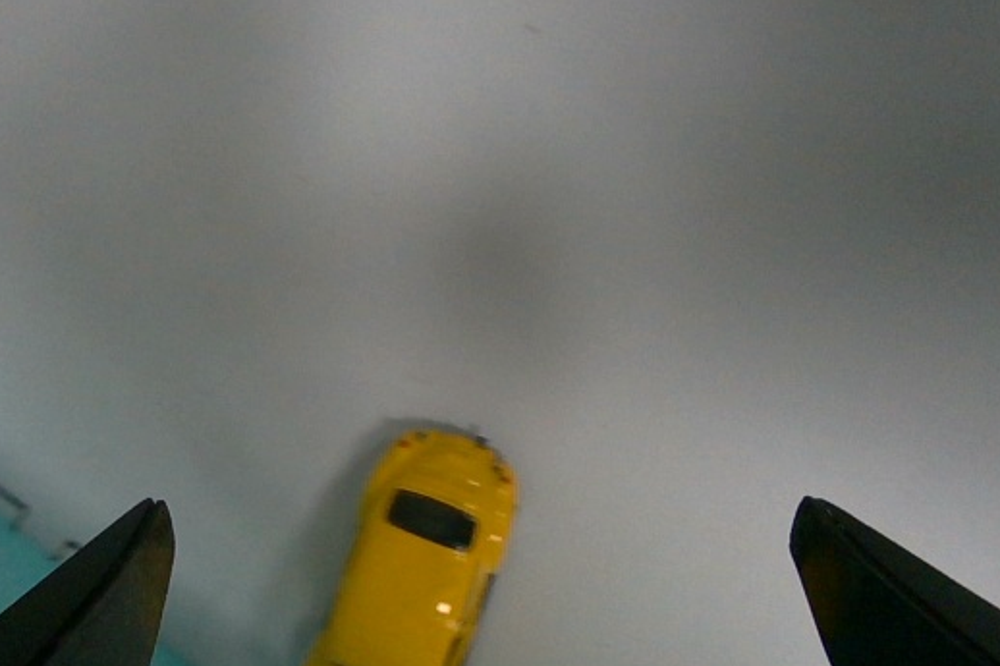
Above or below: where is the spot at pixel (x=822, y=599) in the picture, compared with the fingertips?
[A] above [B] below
B

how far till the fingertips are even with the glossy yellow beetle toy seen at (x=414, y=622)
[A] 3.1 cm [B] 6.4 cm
B

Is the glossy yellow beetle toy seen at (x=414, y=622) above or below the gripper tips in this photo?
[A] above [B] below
B

